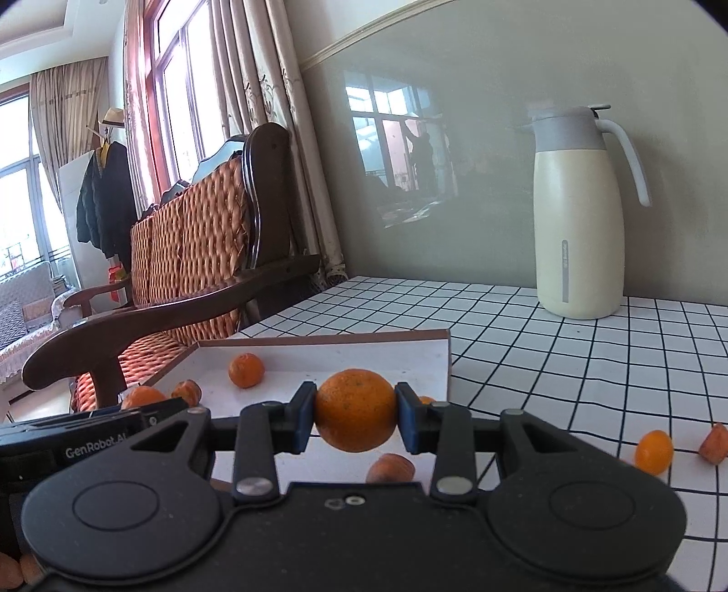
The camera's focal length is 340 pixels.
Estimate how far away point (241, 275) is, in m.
0.691
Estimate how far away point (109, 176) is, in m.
1.733
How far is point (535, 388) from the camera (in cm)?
28.3
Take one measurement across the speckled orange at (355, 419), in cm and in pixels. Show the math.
Physical size ~ 3.2 cm
Edge pixels: (355, 368), (355, 453)
Size in the image = 453 - 368 = 85 px
